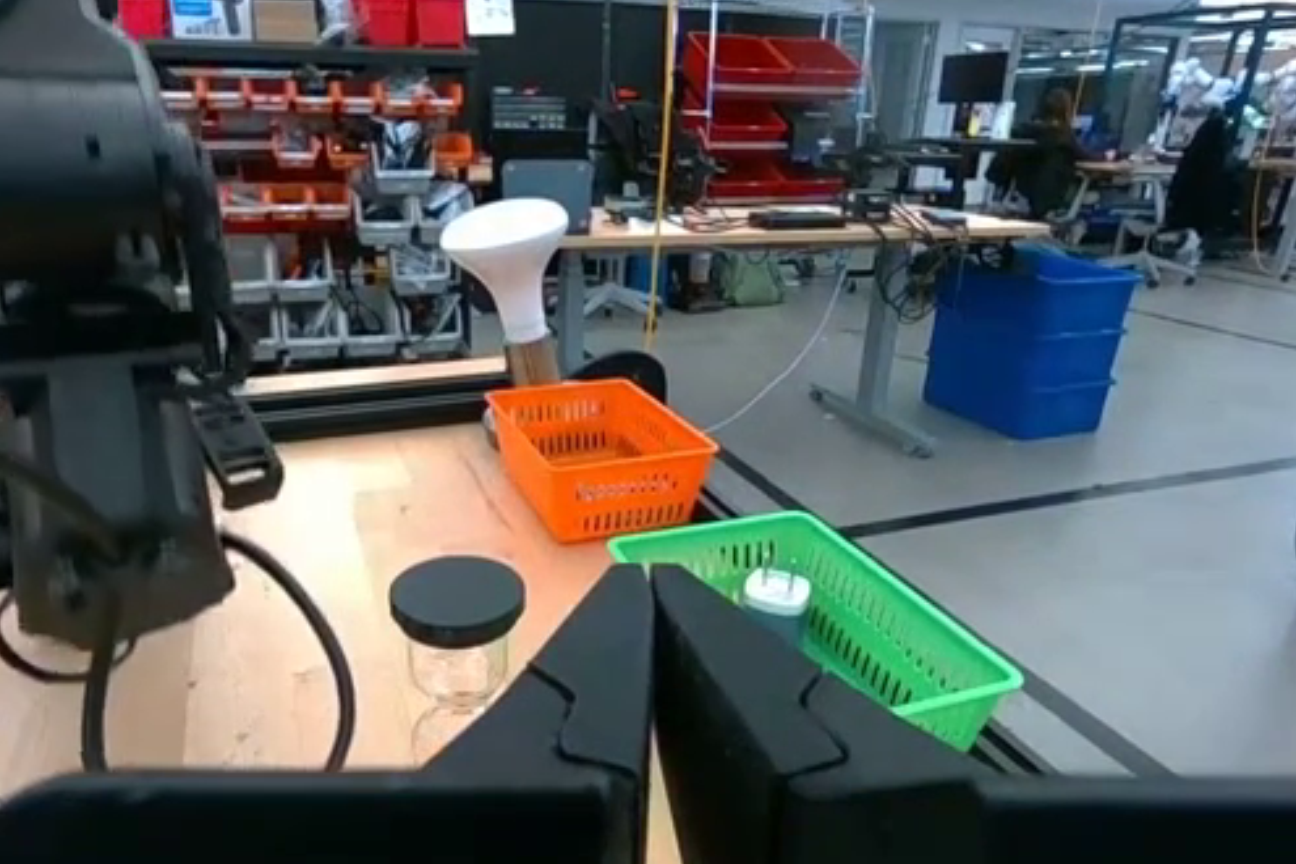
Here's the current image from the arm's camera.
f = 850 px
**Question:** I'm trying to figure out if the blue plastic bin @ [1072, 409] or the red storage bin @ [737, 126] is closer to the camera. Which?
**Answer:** The blue plastic bin.

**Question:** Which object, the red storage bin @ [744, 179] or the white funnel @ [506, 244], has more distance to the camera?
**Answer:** The red storage bin.

